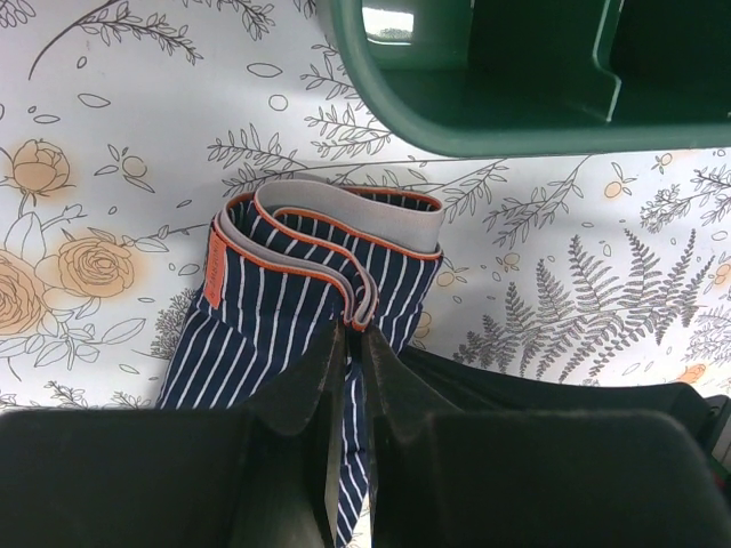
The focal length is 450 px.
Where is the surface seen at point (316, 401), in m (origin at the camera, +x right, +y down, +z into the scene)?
(-0.007, 0.023, 0.083)

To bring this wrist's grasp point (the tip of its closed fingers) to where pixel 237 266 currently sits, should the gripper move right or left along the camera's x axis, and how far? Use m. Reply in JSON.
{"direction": "left", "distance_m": 0.038}

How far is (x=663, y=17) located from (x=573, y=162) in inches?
2.33

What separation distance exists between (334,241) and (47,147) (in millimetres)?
100

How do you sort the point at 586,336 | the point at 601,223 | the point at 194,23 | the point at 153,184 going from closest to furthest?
the point at 194,23
the point at 153,184
the point at 601,223
the point at 586,336

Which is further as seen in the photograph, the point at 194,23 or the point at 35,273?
the point at 35,273

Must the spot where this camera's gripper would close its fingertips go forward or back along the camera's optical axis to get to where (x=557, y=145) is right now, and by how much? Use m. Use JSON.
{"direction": "back", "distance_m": 0.055}

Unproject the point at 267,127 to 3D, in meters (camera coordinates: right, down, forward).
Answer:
(-0.032, -0.054, 0.159)

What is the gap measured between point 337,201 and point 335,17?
0.298ft

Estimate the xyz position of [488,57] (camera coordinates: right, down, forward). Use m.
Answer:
(0.044, -0.073, 0.147)

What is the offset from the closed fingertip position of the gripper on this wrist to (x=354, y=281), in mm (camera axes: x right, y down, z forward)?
(1, -17, 3)

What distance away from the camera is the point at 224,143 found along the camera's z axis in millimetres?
159

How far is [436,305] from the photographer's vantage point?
217 millimetres

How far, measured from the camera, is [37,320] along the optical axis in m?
0.18

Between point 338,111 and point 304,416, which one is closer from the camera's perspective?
point 304,416

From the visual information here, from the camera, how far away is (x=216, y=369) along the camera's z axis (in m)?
0.18

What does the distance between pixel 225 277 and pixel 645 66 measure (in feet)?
0.54

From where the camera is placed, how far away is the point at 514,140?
0.09m

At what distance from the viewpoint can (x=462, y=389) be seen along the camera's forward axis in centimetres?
19.1

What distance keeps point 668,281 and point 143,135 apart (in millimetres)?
268

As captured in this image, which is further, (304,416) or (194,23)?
(194,23)

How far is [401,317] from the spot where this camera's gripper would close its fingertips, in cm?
4.1

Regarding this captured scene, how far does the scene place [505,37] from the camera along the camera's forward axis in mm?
136

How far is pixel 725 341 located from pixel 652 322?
0.234 ft

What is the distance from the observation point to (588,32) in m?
0.10

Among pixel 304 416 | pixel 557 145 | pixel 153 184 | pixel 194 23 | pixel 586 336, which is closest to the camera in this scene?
pixel 304 416

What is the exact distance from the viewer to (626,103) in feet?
0.38
